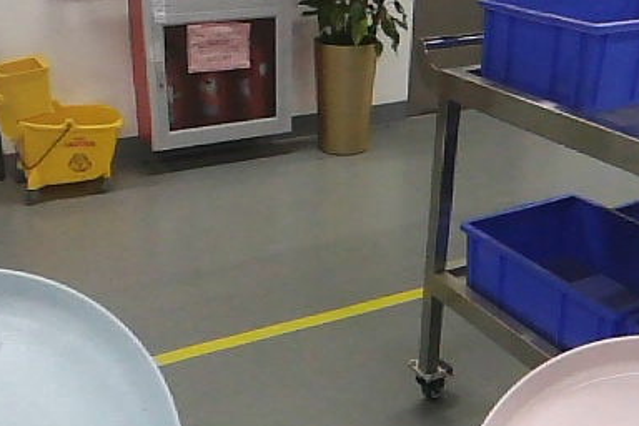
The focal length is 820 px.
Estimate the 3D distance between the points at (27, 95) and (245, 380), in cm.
167.8
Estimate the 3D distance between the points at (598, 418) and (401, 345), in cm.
210.9
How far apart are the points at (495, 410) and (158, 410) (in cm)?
15.3
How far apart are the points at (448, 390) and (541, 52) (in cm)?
95.0
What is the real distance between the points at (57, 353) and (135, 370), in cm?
3.6
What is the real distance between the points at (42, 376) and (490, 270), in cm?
157.4
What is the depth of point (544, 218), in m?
2.005
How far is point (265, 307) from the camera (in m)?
2.607
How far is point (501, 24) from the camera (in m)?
1.693
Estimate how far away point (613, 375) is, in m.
0.393
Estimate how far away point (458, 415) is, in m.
2.139
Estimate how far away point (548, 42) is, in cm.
160.0
